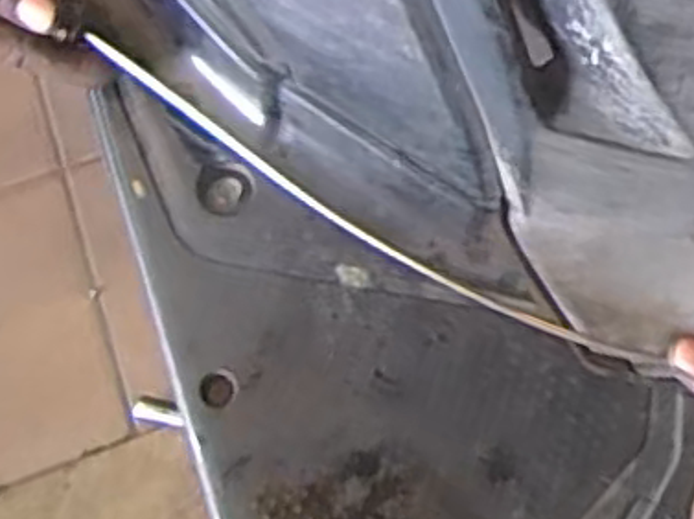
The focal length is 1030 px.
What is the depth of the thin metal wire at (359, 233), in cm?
38.0
